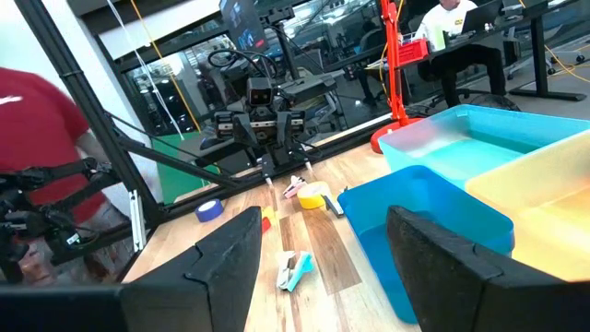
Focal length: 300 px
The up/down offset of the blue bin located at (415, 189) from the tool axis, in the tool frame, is 12 centimetres down.
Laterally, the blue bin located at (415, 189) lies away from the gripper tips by 15 centimetres right.
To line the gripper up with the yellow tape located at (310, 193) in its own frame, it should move 1 centimetre right and 19 centimetres down.
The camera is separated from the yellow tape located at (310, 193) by 56 centimetres.
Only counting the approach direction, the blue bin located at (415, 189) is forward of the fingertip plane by 29 centimetres.
